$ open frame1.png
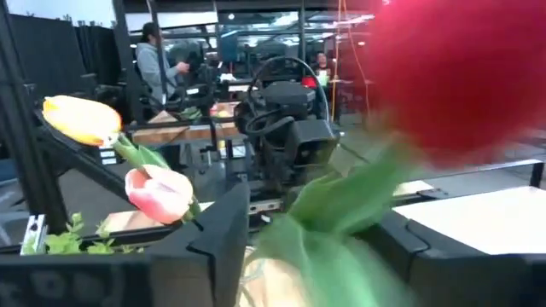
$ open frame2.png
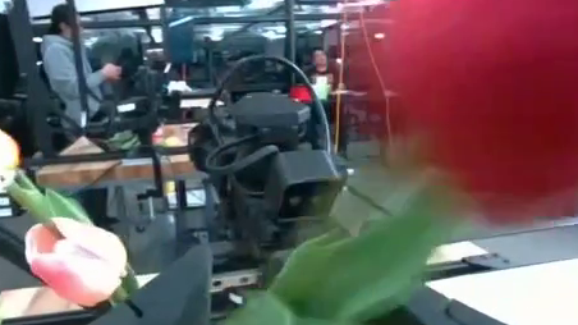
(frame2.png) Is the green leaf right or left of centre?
Left

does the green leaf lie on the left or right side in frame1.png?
Left

